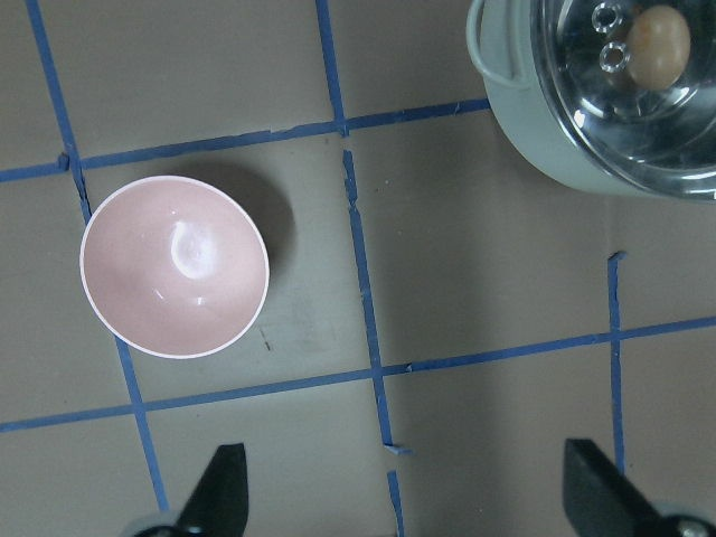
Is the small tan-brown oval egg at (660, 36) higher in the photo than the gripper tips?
Yes.
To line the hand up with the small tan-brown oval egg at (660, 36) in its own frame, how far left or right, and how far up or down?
The alignment correction needed for the small tan-brown oval egg at (660, 36) in the gripper's frame is 20.2 cm right and 20.1 cm up.
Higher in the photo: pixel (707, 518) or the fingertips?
In the photo, the fingertips appear higher than pixel (707, 518).
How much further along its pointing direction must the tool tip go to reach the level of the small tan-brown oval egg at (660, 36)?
Approx. 23.8 cm.
